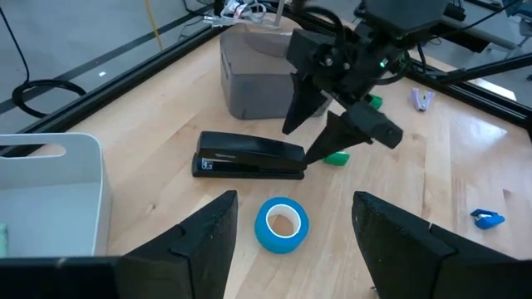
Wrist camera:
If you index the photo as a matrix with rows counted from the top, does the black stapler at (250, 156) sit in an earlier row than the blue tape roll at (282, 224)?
Yes
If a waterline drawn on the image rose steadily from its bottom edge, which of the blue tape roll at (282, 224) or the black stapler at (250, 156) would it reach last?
The black stapler
